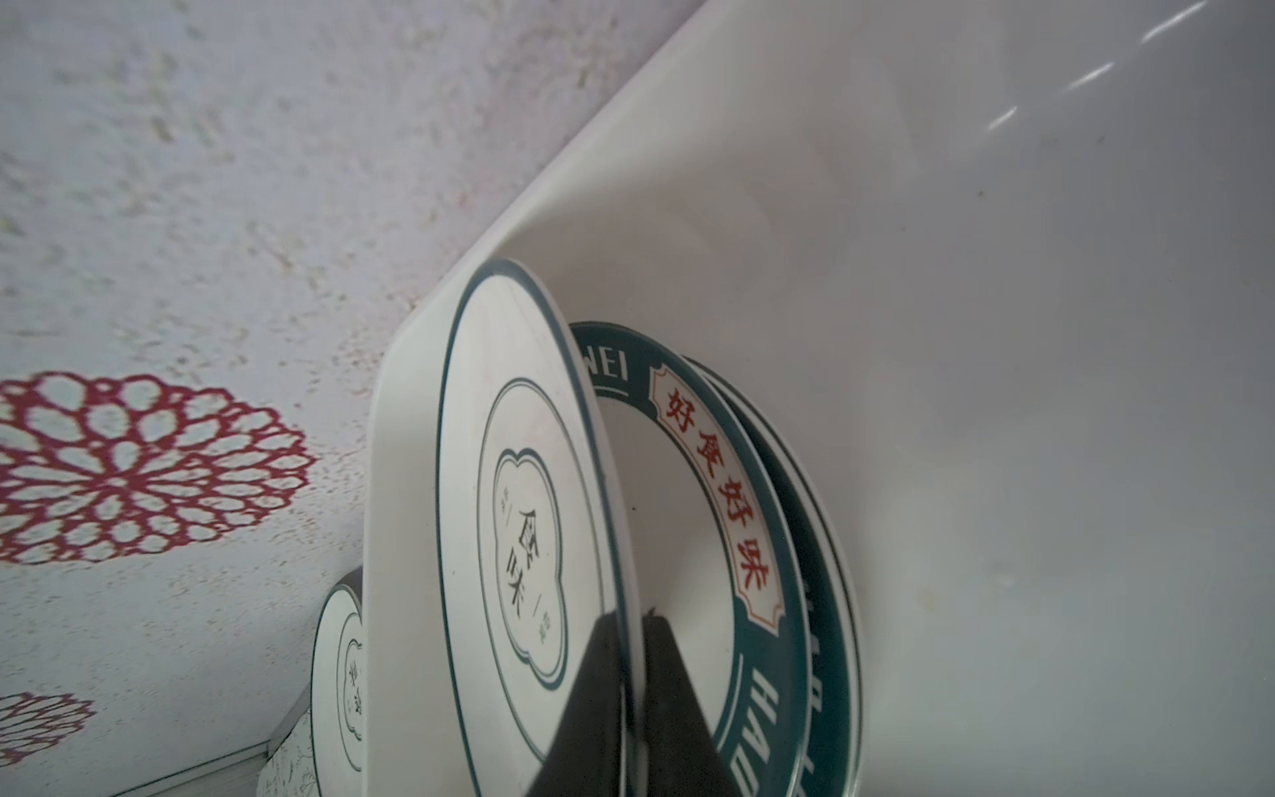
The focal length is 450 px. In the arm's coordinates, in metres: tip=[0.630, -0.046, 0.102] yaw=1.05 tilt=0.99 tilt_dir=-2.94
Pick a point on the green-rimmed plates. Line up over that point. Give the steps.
Green-rimmed plates: pixel (719, 448)
Spot straight below the gripper: (734, 606)
Error right in the picture ≈ 0.004 m
Error up in the picture ≈ 0.040 m
Picture right, in the arm's axes = (cos(yaw), sin(yaw)) = (cos(1.05), sin(1.05)) = (0.498, 0.867)
Picture up, in the arm's axes = (-sin(yaw), cos(yaw)) = (-0.867, 0.498)
Move = error right · picture right + error up · picture up = 0.004 · (0.498, 0.867) + 0.040 · (-0.867, 0.498) = (-0.033, 0.023) m
Target = tip + move = (0.630, -0.046) + (-0.033, 0.023) = (0.597, -0.023) m
Distance to move = √((-0.033)² + 0.023²) = 0.040 m
Lined up to begin with (within 0.02 m)? 0.040 ≥ 0.02, so no
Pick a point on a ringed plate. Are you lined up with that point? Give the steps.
Ringed plate: pixel (525, 481)
Spot straight below the gripper: (734, 606)
Error right in the picture ≈ -0.059 m
Error up in the picture ≈ 0.032 m
Picture right, in the arm's axes = (cos(yaw), sin(yaw)) = (cos(1.05), sin(1.05)) = (0.498, 0.867)
Picture up, in the arm's axes = (-sin(yaw), cos(yaw)) = (-0.867, 0.498)
Move = error right · picture right + error up · picture up = -0.059 · (0.498, 0.867) + 0.032 · (-0.867, 0.498) = (-0.057, -0.035) m
Target = tip + move = (0.630, -0.046) + (-0.057, -0.035) = (0.573, -0.081) m
Distance to move = √((-0.057)² + (-0.035)²) = 0.067 m
Lined up (within 0.02 m)? 0.067 ≥ 0.02, so no
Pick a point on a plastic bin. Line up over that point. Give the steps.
Plastic bin: pixel (966, 275)
Spot straight below the gripper: (734, 606)
Error right in the picture ≈ 0.059 m
Error up in the picture ≈ 0.081 m
Picture right, in the arm's axes = (cos(yaw), sin(yaw)) = (cos(1.05), sin(1.05)) = (0.498, 0.867)
Picture up, in the arm's axes = (-sin(yaw), cos(yaw)) = (-0.867, 0.498)
Move = error right · picture right + error up · picture up = 0.059 · (0.498, 0.867) + 0.081 · (-0.867, 0.498) = (-0.041, 0.091) m
Target = tip + move = (0.630, -0.046) + (-0.041, 0.091) = (0.589, 0.045) m
Distance to move = √((-0.041)² + 0.091²) = 0.100 m
Lined up to begin with (within 0.02 m)? 0.100 ≥ 0.02, so no
